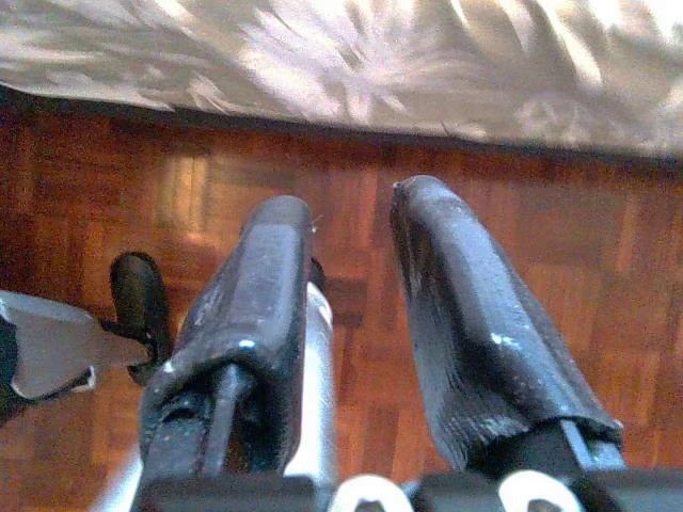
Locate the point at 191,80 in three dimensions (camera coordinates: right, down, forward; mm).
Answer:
(-138, -163, 404)

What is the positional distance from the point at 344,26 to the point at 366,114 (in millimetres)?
135

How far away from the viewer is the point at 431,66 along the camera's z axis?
1.136 ft

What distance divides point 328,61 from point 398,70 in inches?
2.35

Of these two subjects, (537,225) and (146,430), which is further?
(537,225)

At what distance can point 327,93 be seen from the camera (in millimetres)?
404

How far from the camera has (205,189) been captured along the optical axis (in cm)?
65.8

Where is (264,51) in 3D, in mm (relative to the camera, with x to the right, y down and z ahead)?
(-59, -162, 343)

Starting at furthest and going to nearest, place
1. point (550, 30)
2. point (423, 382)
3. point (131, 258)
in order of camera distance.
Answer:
point (131, 258)
point (550, 30)
point (423, 382)

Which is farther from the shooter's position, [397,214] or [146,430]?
[397,214]

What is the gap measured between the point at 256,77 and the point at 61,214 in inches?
17.99

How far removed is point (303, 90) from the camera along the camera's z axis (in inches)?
15.69

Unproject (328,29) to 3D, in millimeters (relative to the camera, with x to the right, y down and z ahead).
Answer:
(-6, -163, 309)

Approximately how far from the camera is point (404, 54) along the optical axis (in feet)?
1.09

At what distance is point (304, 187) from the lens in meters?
0.66

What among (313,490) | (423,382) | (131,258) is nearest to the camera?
(313,490)

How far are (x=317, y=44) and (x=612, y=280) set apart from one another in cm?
64.8

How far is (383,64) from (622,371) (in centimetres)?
70.3

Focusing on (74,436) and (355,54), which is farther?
(74,436)

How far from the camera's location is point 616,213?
69.8 centimetres

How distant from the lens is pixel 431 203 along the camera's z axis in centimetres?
7.8

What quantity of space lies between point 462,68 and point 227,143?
16.07 inches

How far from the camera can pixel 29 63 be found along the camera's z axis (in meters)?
0.40
